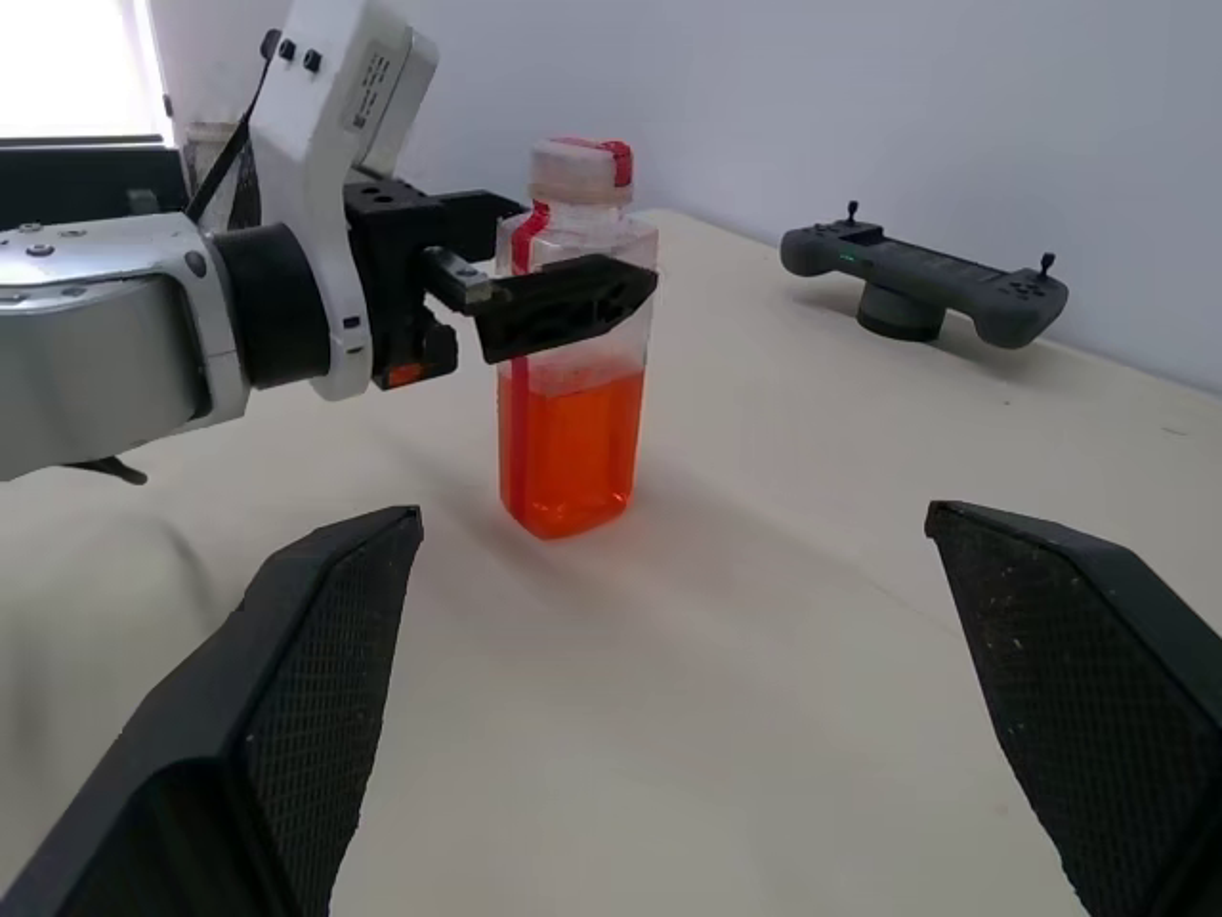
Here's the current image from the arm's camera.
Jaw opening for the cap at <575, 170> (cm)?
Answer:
2.3 centimeters
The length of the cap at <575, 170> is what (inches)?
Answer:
1.5 inches
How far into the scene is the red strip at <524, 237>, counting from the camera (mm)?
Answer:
268 millimeters
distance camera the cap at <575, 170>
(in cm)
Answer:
26.6 centimeters
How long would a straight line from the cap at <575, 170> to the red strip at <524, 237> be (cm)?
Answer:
3.0 centimeters
